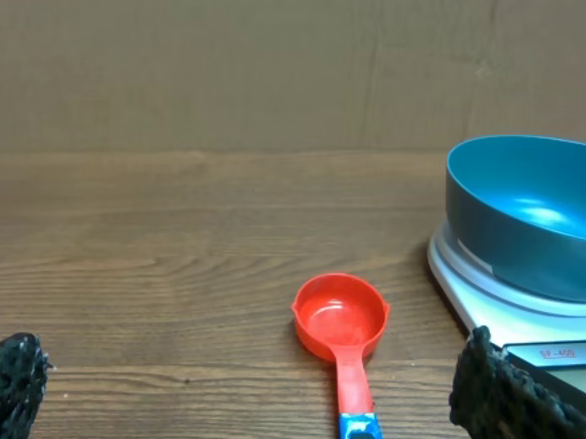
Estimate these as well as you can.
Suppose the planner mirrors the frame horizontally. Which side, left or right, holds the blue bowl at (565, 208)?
left
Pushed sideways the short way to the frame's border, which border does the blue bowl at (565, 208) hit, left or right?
right
